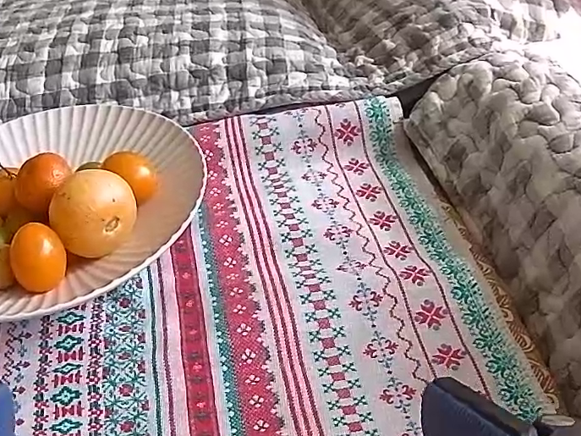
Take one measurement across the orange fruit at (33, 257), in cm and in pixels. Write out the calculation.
Physical size ≈ 3.2 cm
Endpoints: (9, 257), (67, 257)
Size in pixels = 67 - 9 = 58 px
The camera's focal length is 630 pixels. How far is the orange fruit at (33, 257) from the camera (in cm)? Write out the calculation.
Distance from the camera = focal length × physical size / size in pixels = 630 × 3.2 / 58 = 34.8 cm
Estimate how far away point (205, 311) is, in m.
0.337
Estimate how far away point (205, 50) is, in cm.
48.4
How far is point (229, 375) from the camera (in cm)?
30.6
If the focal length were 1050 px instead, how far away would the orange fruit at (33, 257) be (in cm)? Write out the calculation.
Distance from the camera = focal length × physical size / size in pixels = 1050 × 3.2 / 58 = 57.9 cm
